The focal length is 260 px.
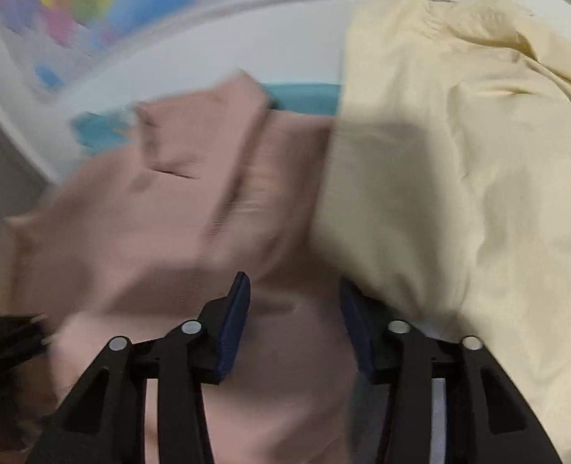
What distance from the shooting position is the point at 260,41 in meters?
0.244

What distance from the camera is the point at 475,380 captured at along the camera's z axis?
5.0 cm

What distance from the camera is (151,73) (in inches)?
12.94

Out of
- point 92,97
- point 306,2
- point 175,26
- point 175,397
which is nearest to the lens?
point 175,397

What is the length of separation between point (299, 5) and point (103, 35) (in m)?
0.346

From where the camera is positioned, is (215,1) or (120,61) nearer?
(215,1)

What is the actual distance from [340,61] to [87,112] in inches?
25.04

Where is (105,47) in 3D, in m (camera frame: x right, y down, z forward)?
(-0.323, -0.316, 0.280)

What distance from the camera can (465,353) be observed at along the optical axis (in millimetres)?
61

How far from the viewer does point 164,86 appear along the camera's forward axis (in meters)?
0.348

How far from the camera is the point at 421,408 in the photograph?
46mm

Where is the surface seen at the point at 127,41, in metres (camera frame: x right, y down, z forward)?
(-0.258, -0.299, 0.270)

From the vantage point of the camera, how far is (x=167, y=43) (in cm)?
26.8

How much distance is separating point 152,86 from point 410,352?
490 mm

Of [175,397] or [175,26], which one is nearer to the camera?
[175,397]

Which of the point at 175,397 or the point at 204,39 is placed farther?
the point at 204,39

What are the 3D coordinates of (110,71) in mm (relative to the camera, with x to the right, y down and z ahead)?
(-339, -298, 336)

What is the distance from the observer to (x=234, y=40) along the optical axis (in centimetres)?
24.9

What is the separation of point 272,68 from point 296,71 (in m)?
0.032

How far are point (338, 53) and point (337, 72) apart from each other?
0.98 inches

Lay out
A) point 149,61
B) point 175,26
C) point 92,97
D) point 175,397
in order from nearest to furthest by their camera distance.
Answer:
1. point 175,397
2. point 175,26
3. point 149,61
4. point 92,97

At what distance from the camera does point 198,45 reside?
0.873 feet

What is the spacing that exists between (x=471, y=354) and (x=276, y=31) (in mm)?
321
